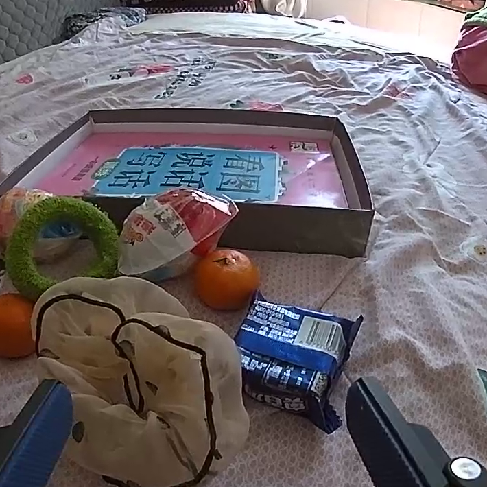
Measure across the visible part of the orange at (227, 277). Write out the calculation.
Physical size: about 3.7 cm
Edges: (203, 302), (248, 257)
Size in pixels = sqrt((248 - 203)^2 + (302 - 257)^2) = 64 px
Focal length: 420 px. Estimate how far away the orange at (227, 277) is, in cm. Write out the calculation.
Depth = focal length * physical size / size in pixels = 420 * 3.7 / 64 = 24.3 cm
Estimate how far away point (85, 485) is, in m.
0.16
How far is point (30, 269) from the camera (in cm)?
23.1
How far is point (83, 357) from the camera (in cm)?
17.9
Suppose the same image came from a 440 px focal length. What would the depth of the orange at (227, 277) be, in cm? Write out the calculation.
Depth = focal length * physical size / size in pixels = 440 * 3.7 / 64 = 25.4 cm
